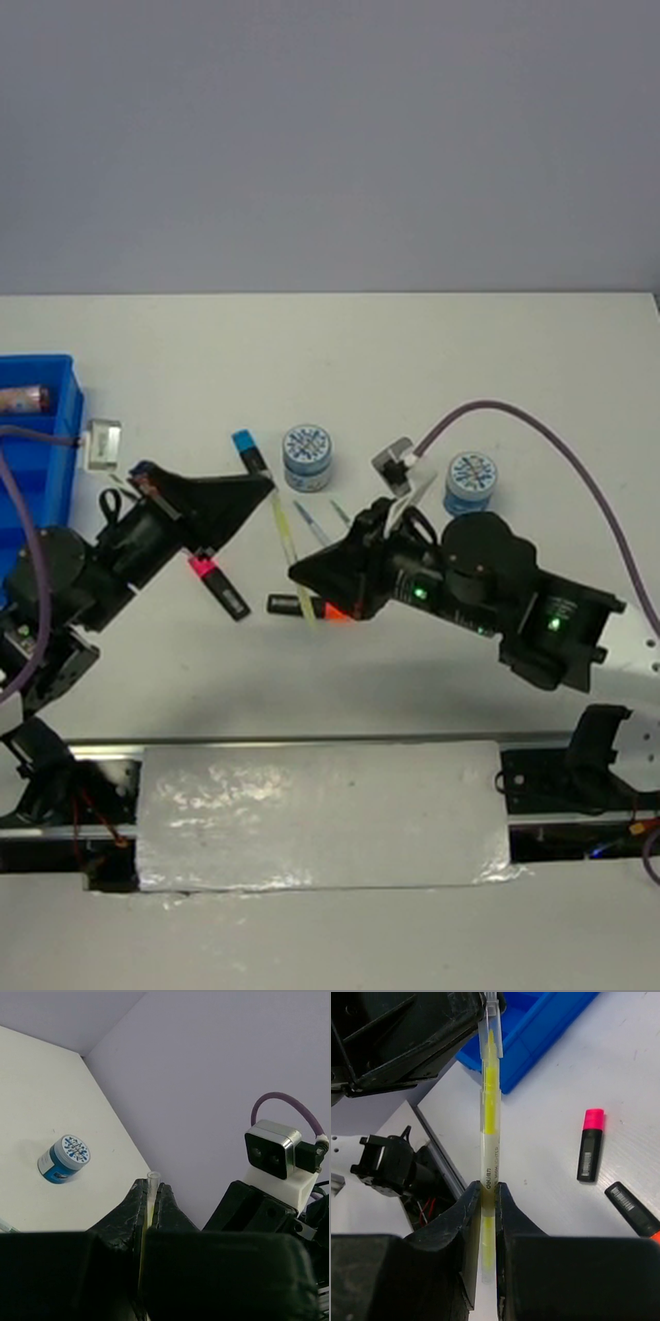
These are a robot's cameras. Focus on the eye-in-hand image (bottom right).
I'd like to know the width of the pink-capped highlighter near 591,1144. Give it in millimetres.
About 28 millimetres.
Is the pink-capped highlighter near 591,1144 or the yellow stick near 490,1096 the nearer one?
The yellow stick.
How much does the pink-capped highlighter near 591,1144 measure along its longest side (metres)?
About 0.106 metres.
